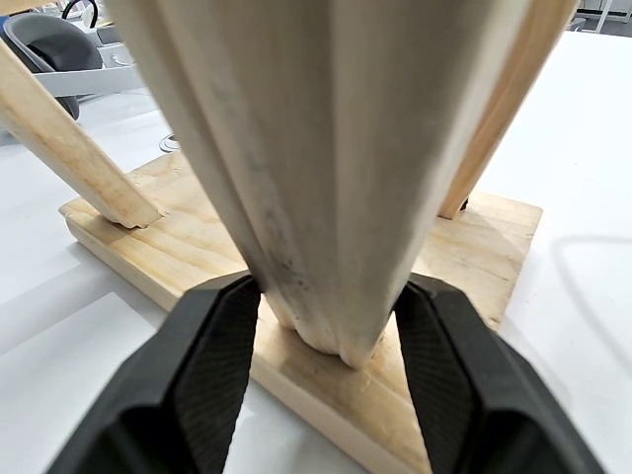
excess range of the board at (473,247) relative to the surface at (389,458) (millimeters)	59
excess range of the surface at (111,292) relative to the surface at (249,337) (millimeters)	84
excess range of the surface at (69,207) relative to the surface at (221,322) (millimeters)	129
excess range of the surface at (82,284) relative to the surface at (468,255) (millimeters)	31
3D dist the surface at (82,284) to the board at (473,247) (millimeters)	216
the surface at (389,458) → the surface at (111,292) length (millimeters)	165
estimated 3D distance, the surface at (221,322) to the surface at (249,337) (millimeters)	18
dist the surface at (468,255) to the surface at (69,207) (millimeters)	244
